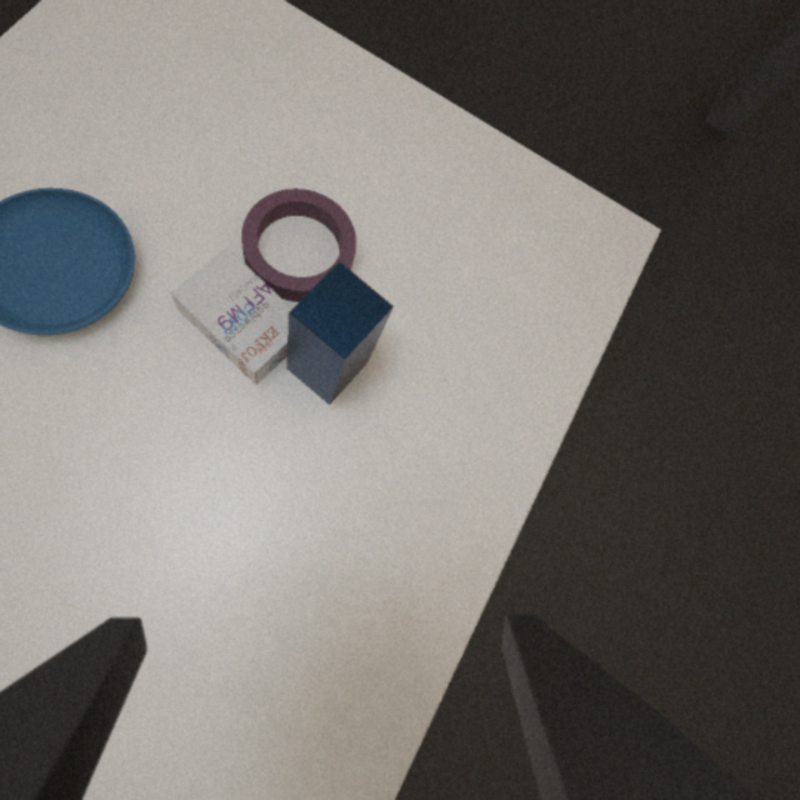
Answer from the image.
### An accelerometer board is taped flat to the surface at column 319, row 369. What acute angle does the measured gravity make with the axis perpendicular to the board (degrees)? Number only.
90

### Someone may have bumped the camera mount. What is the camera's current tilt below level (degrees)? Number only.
71

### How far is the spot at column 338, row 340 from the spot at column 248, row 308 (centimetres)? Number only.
13

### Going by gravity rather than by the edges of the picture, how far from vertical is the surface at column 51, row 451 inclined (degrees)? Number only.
90

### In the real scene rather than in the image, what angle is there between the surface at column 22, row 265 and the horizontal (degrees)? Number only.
0

